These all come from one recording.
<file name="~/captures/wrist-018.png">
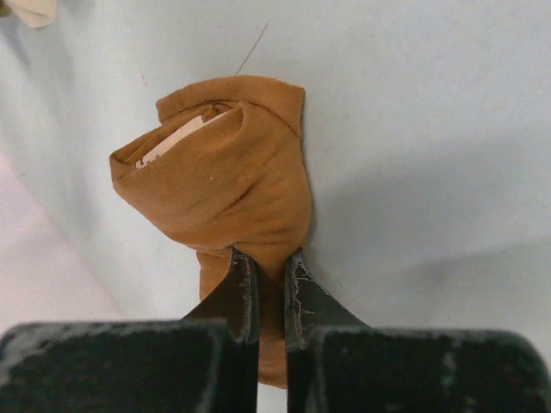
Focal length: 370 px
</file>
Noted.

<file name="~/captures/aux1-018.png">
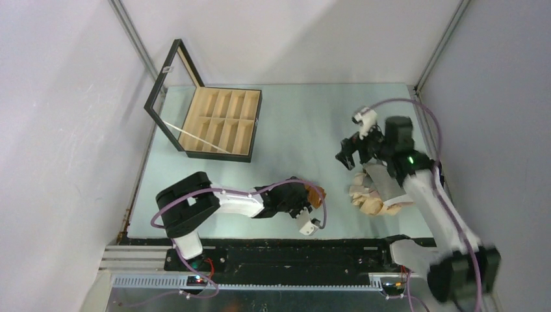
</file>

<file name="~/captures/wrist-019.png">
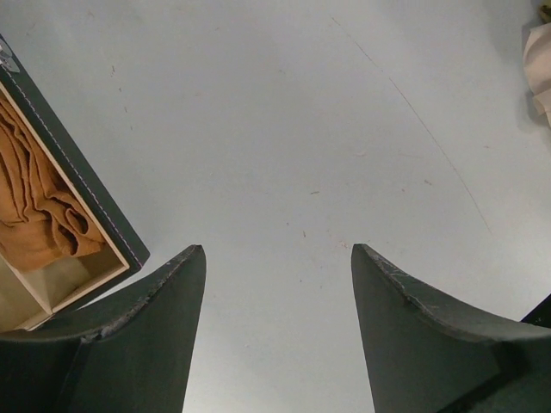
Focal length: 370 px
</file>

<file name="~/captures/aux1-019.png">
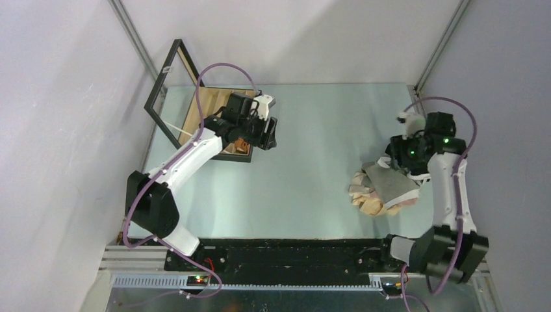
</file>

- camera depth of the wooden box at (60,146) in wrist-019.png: 24cm
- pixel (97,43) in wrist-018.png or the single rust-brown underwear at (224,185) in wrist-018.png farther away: Pixel (97,43) in wrist-018.png
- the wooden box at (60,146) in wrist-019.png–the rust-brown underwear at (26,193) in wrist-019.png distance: 4cm
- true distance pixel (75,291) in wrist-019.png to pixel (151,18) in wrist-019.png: 22cm
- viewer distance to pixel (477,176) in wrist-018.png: 9cm
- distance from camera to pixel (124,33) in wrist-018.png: 16cm
